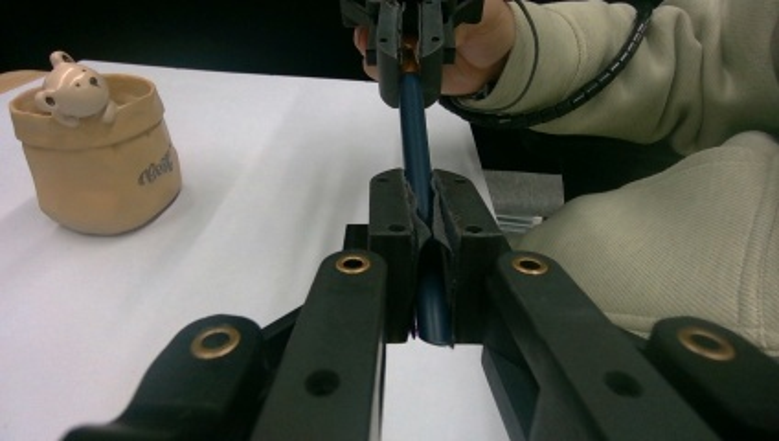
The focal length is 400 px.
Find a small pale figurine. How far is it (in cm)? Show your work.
Pixel: (72, 87)
Edge pixels: (60, 122), (92, 70)
Span in the image = √((92 - 60)² + (122 - 70)²) = 61 px
Physical span ≈ 3.3 cm
Distance from the camera = focal length × physical span / span in the image = 400 × 3.3 / 61 = 21.6 cm
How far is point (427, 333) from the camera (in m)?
0.090
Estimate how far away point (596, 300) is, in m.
0.217
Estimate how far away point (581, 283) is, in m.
0.233
